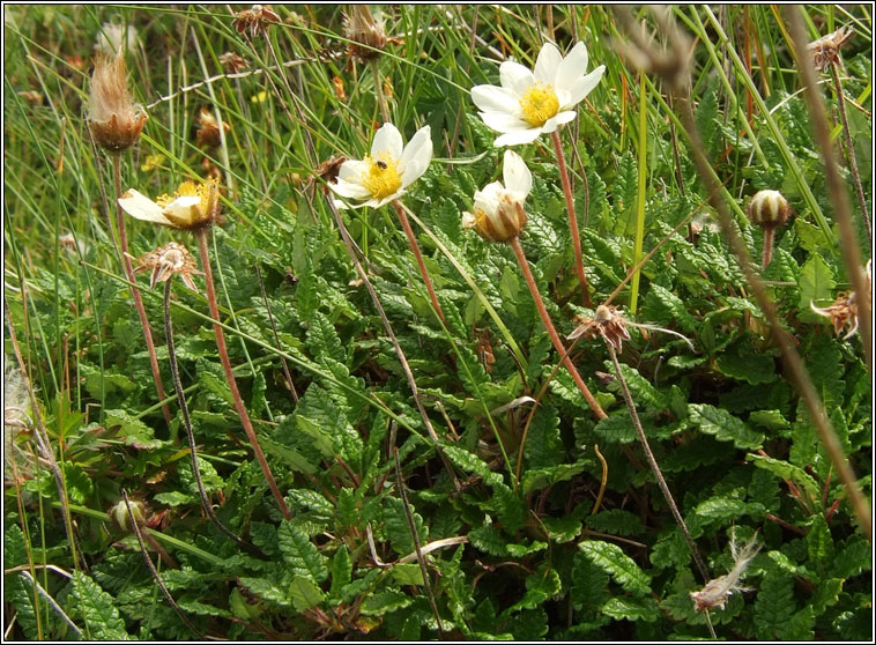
Give me the range from the camera to the hairy reddish stem at (231, 375). [mm]
307 mm
For this image, determine the depth of the white petal at (416, 156). [mm]
322 mm
How far from the camera would you say the spot at pixel (324, 416) is, in mm?
329 mm
